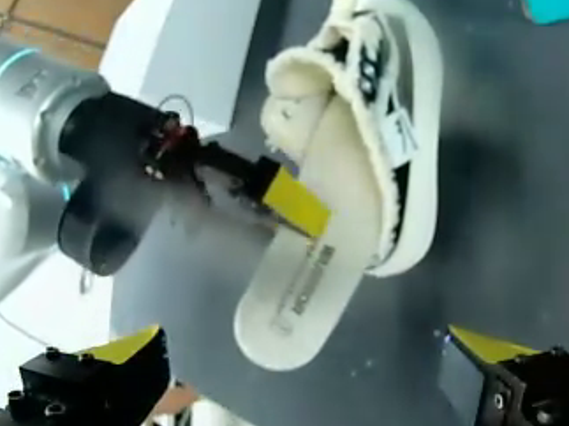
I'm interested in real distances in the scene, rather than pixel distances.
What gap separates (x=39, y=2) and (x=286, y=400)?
1689 millimetres

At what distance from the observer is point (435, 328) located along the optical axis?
247 mm

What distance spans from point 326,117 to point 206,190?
0.10m

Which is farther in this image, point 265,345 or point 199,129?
point 199,129

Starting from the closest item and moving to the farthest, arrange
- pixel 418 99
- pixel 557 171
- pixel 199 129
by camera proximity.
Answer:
pixel 557 171
pixel 418 99
pixel 199 129

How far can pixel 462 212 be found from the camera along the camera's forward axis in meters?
0.25

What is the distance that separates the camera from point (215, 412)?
151.1cm

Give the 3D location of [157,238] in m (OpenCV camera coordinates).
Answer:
(-0.216, 0.044, 0.613)

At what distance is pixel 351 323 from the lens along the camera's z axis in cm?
30.3

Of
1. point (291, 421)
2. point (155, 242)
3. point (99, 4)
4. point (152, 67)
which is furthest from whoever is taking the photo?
point (99, 4)

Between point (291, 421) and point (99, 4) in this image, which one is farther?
point (99, 4)

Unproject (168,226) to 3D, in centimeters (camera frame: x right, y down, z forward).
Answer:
(-18.9, 2.2, 58.9)

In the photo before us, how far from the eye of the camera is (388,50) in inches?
9.93

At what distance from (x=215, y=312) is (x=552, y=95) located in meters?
0.42

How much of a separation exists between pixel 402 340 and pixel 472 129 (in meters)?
0.17

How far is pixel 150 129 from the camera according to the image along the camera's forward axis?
0.22m

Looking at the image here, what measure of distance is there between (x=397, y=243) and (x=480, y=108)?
12.5 cm

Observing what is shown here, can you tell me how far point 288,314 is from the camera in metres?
0.22

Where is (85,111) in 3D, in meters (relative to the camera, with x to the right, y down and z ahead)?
(-0.142, -0.070, 0.232)

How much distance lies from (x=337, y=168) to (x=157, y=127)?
0.12 m

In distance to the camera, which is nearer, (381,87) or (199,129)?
(381,87)

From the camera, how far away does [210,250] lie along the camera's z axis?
480 millimetres

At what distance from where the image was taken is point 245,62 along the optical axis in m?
0.51
